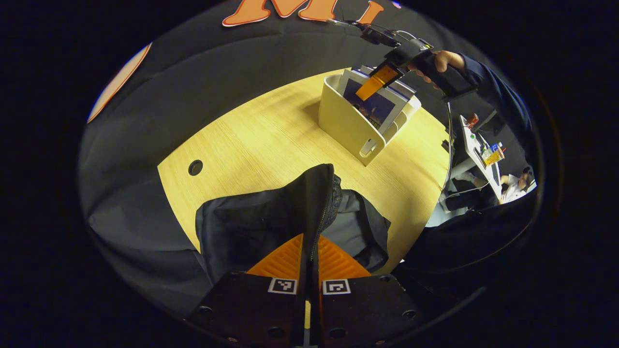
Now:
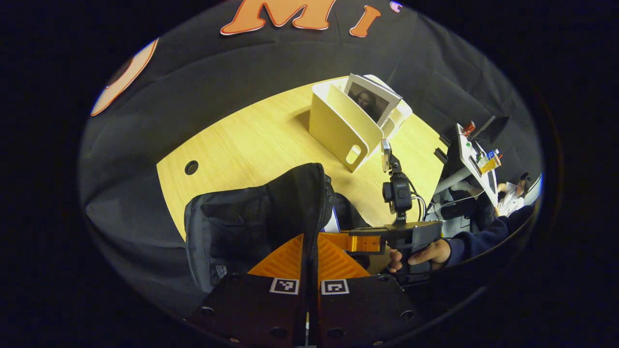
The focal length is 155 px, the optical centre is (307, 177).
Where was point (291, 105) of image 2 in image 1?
[298, 98]
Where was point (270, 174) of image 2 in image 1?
[281, 171]
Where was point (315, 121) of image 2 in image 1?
[325, 115]
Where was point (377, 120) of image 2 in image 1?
[388, 112]
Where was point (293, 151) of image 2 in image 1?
[304, 145]
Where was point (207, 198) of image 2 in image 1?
[219, 202]
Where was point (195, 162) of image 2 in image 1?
[199, 162]
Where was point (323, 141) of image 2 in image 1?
[334, 135]
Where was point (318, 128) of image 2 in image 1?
[329, 121]
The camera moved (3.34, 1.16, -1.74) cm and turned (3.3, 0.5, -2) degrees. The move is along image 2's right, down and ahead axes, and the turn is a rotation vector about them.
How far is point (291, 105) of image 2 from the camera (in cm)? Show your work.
Match in image 1: (298, 98)
Lens distortion: too large to triangulate
Estimated depth ~ 58.0 cm
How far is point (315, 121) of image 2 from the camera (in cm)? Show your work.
Match in image 1: (325, 115)
Lens distortion: too large to triangulate
Estimated depth ~ 44.5 cm
